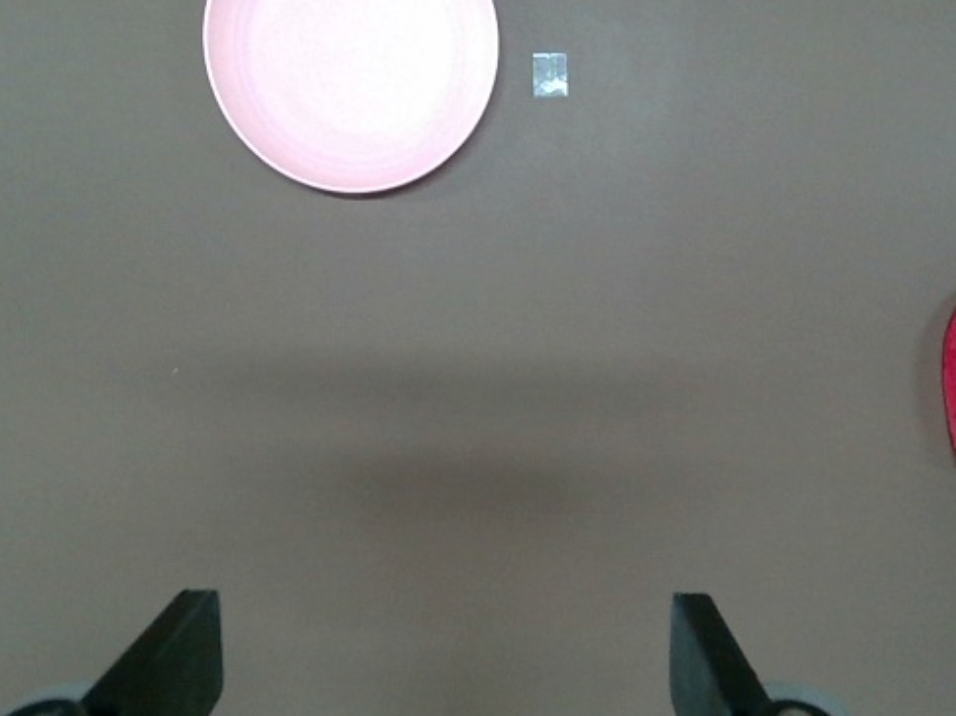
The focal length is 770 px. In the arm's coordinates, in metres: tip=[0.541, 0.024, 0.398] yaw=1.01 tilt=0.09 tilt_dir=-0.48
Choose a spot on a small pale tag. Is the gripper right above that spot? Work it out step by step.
Small pale tag: pixel (551, 75)
Going straight down, the gripper lands at: (477, 309)
Offset right in the image ≈ 0.057 m
Offset up in the image ≈ 0.165 m
Image right, in the arm's axes = (cos(yaw), sin(yaw)) = (cos(1.01), sin(1.01)) = (0.532, 0.847)
Image up, in the arm's axes = (-sin(yaw), cos(yaw)) = (-0.847, 0.532)
Move = offset right * image right + offset up * image up = 0.057 * (0.532, 0.847) + 0.165 * (-0.847, 0.532) = (-0.109, 0.136) m
Goal = tip + move = (0.541, 0.024) + (-0.109, 0.136) = (0.432, 0.160) m
Distance to move = sqrt((-0.109)^2 + 0.136^2) = 0.174 m
Lined up (within 0.02 m)? 0.174 >= 0.02, so no
